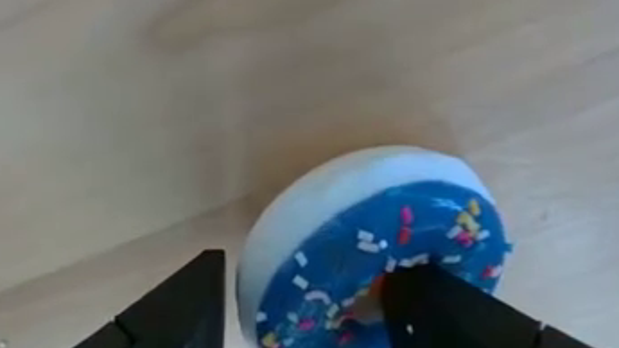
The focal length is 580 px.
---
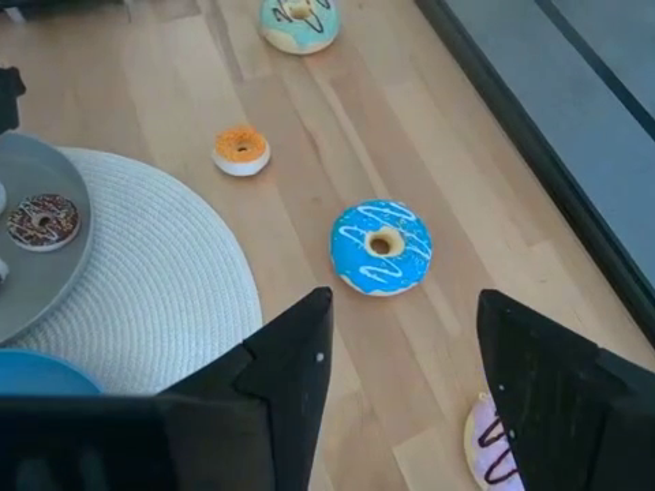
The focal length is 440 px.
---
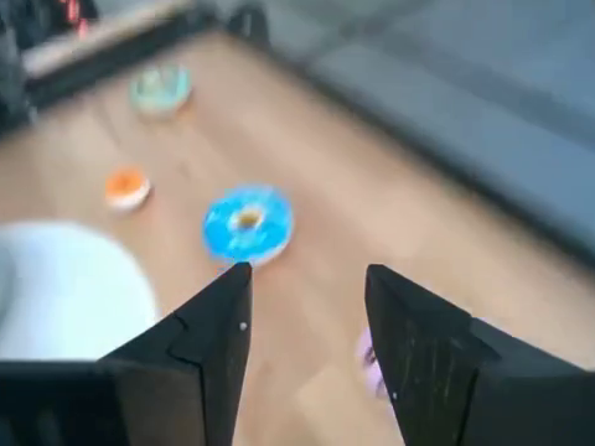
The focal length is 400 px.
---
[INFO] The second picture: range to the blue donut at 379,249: 36.8 cm
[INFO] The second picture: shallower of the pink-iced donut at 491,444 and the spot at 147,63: The pink-iced donut at 491,444
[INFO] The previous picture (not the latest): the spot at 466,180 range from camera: 41.9 cm
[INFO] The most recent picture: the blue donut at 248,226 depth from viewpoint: 36.8 cm
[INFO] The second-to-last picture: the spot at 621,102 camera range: 158.9 cm
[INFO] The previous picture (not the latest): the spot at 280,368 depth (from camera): 6.8 cm
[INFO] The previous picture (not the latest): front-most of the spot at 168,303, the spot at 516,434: The spot at 516,434
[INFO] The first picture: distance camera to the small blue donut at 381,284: 10.1 cm
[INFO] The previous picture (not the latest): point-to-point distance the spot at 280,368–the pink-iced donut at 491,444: 28.4 cm
